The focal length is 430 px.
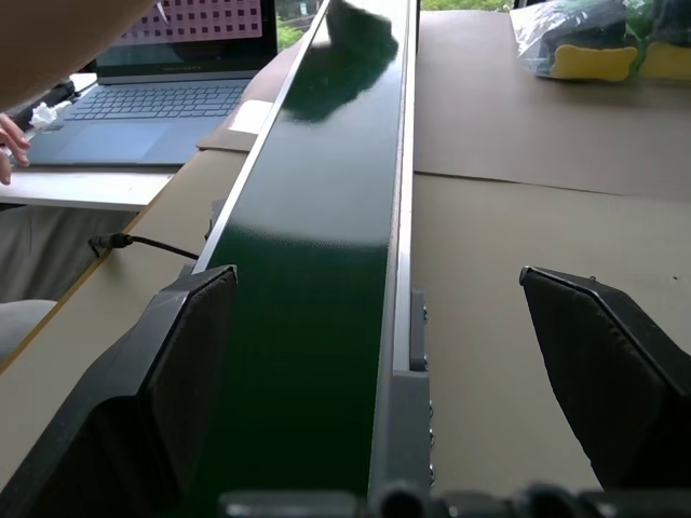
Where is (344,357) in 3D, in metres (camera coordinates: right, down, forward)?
(0.000, 0.033, 0.145)

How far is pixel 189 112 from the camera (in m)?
0.586

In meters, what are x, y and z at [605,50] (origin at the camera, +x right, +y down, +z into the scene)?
(0.240, -0.195, 0.386)

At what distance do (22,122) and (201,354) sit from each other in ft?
2.469

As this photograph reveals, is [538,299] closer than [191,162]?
Yes

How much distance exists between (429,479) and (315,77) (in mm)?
248

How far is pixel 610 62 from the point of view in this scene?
390 millimetres

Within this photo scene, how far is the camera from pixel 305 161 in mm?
215

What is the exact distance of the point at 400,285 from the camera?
162 mm

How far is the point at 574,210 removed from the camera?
28.7 centimetres

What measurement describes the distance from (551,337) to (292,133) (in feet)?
0.595

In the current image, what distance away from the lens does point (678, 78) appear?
396mm

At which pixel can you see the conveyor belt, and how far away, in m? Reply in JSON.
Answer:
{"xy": [313, 270], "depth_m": 0.173}

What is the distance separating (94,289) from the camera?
0.865ft

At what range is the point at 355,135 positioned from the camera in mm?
226

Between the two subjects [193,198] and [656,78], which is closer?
[193,198]

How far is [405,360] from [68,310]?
0.219 m

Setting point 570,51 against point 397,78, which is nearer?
point 397,78
